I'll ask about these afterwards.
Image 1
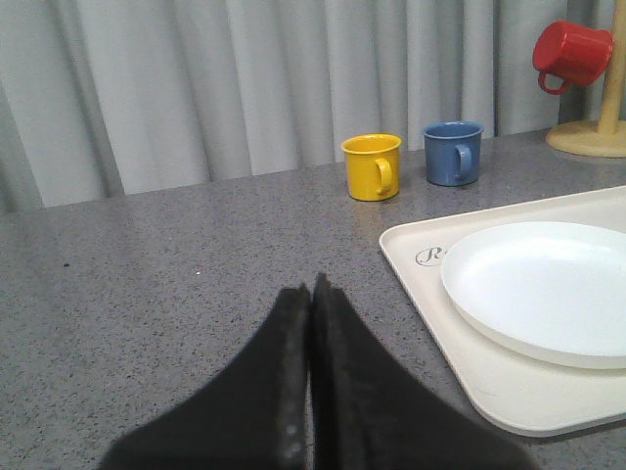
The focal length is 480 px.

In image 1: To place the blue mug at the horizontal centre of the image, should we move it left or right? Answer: left
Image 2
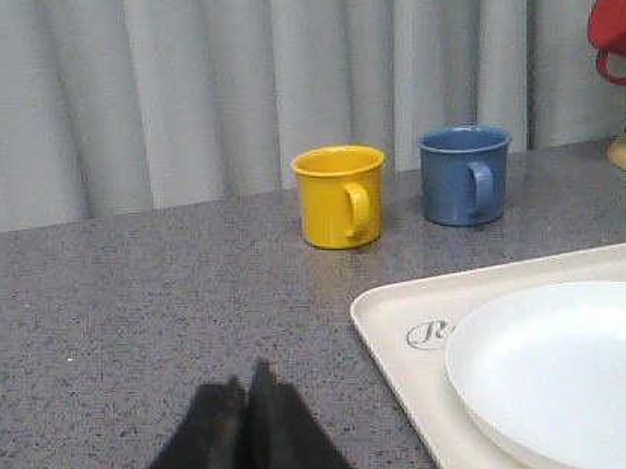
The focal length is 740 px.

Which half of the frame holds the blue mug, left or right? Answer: right
